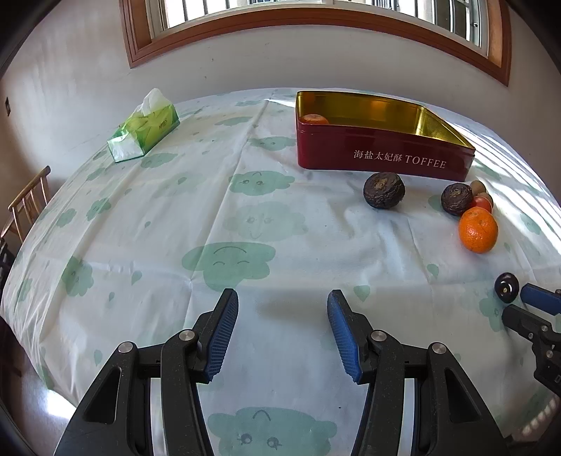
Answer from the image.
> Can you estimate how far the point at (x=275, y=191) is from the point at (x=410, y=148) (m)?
0.154 m
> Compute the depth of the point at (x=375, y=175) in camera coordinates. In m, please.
0.179 m
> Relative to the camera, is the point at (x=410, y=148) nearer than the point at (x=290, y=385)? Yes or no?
No
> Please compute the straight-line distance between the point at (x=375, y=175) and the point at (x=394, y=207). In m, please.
0.034 m
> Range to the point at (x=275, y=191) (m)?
0.202 m
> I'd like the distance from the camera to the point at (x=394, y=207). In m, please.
0.179 m
